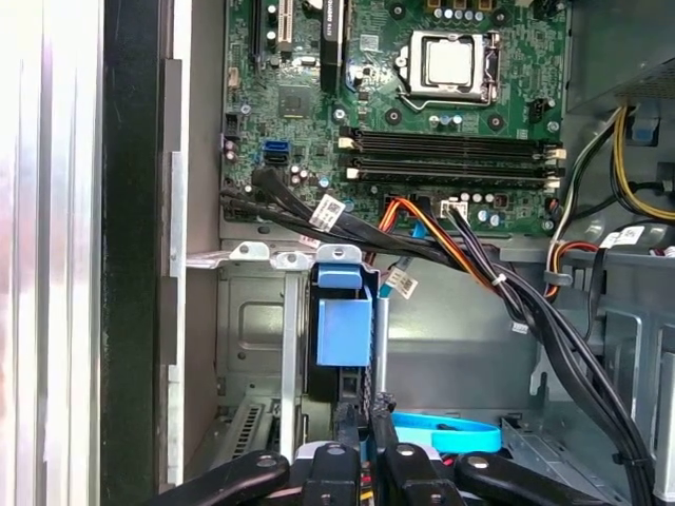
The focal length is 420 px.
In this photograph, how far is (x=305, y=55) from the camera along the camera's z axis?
29.4 cm

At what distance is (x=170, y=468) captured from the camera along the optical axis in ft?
0.501

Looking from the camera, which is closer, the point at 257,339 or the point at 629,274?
the point at 629,274

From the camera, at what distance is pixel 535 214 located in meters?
0.310

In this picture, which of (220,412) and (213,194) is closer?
(213,194)

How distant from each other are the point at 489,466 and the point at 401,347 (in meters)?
0.225

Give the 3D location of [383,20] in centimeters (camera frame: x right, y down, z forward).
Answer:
(3.3, -17.0, 29.7)

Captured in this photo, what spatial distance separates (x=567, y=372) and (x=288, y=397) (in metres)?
0.144

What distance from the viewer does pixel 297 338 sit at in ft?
0.547

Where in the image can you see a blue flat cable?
(442, 433)

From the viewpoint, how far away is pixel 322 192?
299 mm

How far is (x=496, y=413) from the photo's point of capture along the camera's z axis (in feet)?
1.092

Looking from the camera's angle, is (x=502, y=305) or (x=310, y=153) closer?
(x=310, y=153)

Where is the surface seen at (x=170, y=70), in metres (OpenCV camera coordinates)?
(-0.058, -0.065, 0.144)

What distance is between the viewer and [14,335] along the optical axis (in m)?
0.313

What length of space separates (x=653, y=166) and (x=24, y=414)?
52.4 cm

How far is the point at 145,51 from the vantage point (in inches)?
5.45

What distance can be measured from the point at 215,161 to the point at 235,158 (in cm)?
1.6
